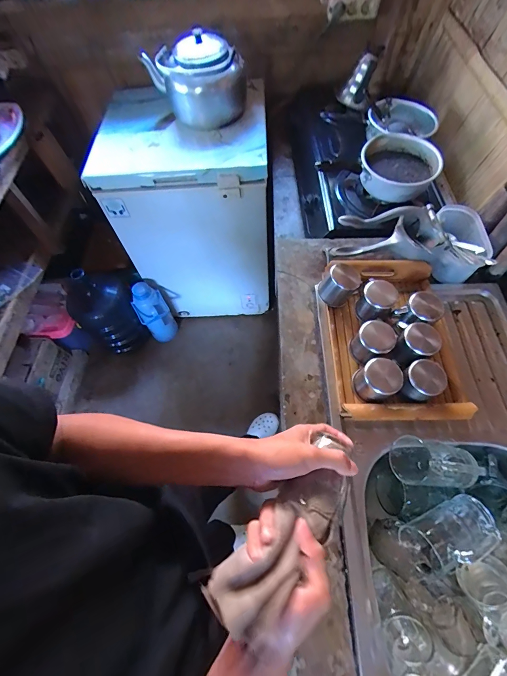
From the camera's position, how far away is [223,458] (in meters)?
0.356

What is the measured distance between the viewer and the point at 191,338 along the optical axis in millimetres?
1669

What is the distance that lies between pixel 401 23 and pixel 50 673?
5.544ft

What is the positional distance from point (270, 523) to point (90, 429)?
0.230 m

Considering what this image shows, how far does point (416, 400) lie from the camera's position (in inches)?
21.79

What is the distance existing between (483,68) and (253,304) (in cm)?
112.1

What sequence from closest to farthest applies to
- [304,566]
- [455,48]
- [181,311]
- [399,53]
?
[304,566] → [455,48] → [399,53] → [181,311]

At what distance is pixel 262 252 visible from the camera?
1.318 meters

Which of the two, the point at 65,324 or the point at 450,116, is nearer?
the point at 450,116

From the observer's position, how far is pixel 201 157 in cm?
108.9

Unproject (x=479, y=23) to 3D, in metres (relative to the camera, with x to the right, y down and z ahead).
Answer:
(0.639, -0.887, 0.897)

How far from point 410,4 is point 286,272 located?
1.097 m

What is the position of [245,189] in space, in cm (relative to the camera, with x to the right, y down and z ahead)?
(-2.5, -48.4, 103.4)

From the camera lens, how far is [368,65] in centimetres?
93.0

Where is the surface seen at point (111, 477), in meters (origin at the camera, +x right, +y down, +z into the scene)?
(-0.163, 0.161, 0.366)

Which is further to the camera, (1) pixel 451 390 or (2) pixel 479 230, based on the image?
(2) pixel 479 230

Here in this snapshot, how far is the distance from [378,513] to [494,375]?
0.346m

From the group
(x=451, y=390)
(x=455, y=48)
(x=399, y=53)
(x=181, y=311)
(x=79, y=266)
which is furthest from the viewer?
(x=181, y=311)

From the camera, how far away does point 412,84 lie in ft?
3.901

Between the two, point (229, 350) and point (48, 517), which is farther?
point (229, 350)

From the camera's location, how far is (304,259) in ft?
2.542

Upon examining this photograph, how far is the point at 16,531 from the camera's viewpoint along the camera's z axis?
199 millimetres

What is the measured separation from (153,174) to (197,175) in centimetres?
13.5
